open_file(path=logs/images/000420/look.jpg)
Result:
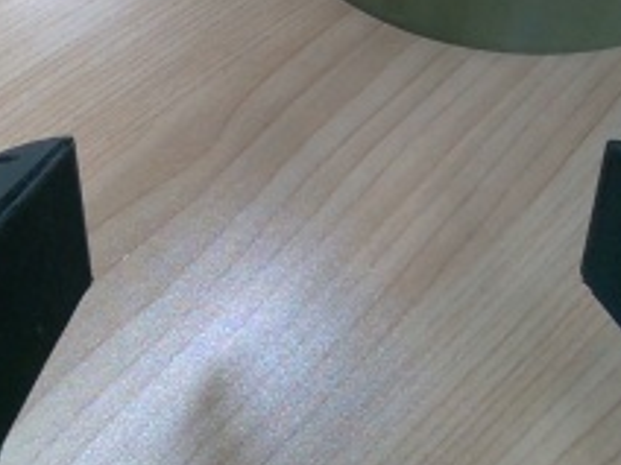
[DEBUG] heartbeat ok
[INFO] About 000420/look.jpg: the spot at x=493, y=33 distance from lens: 169 millimetres
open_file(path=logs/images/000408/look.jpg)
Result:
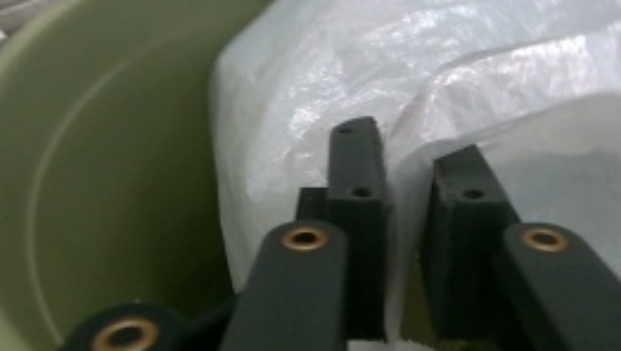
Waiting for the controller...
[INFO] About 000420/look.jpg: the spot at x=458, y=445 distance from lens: 133 millimetres
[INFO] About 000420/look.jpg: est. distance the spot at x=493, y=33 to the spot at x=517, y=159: 36 millimetres
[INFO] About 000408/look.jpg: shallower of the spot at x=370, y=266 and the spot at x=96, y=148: The spot at x=370, y=266
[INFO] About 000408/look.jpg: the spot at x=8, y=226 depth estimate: 149 millimetres
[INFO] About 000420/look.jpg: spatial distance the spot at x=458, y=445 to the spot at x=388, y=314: 31 millimetres
